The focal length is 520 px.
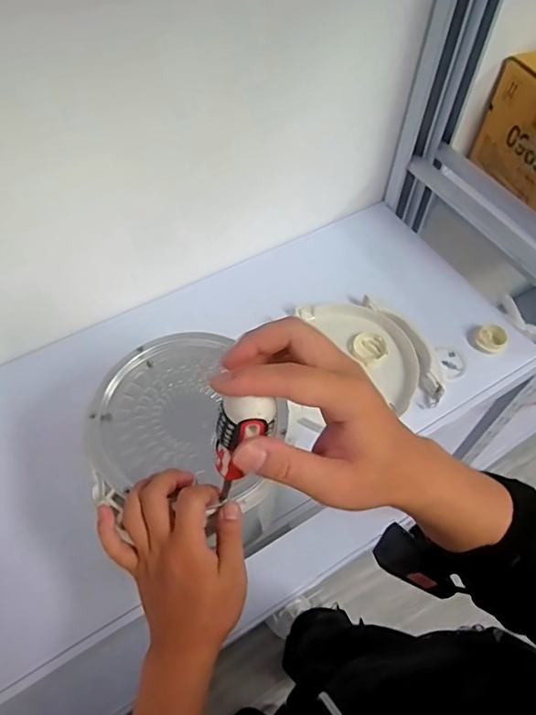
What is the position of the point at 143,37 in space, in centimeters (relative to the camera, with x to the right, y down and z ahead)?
(-17.6, -45.2, 73.9)

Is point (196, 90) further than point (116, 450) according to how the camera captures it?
Yes

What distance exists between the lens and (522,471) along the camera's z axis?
178.6 centimetres

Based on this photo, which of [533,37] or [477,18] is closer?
[477,18]

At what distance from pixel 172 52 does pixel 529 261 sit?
1.995 feet

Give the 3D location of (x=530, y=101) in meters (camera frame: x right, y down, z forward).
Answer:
(0.444, -0.433, 0.882)

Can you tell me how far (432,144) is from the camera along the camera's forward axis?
3.003 feet

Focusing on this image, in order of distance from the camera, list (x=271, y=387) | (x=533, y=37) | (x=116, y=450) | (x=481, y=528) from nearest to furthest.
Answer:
(x=271, y=387) < (x=481, y=528) < (x=116, y=450) < (x=533, y=37)

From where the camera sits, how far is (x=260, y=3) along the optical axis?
71.7cm

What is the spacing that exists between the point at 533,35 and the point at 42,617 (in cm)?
147.5

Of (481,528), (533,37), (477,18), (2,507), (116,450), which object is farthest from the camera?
(533,37)

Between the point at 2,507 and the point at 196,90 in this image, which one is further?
the point at 196,90

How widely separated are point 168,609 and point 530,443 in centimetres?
167.0

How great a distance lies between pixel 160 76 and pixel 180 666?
2.463ft

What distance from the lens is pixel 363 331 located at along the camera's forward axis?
81.2 cm

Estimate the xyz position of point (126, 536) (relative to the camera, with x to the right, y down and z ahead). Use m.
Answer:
(-0.123, 0.156, 0.454)

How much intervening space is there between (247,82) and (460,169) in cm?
40.9

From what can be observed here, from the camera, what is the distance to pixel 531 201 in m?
0.944

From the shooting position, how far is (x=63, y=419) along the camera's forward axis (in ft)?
2.457

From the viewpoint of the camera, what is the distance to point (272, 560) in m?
1.518

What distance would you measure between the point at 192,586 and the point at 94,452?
6.29 inches

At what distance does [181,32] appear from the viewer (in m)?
0.741

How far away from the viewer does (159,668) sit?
0.410 metres
